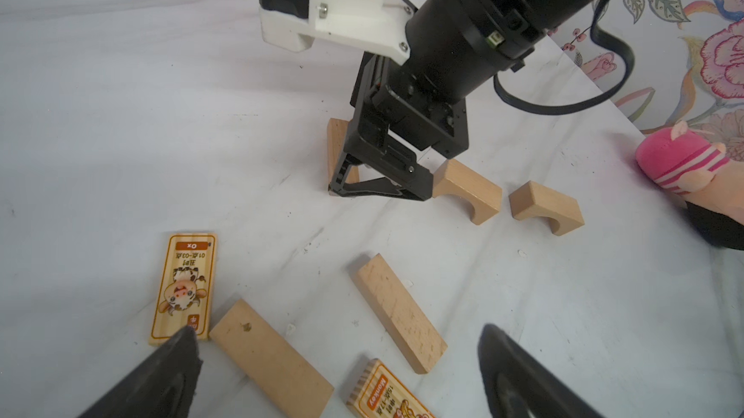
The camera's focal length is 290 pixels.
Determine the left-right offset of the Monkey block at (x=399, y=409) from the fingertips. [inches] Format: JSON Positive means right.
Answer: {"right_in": 1.4}
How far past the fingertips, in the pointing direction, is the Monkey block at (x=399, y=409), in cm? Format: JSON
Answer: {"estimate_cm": 3.3}
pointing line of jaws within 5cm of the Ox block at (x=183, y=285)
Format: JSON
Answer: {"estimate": false}
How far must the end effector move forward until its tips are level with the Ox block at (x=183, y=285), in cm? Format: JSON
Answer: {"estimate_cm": 6.6}
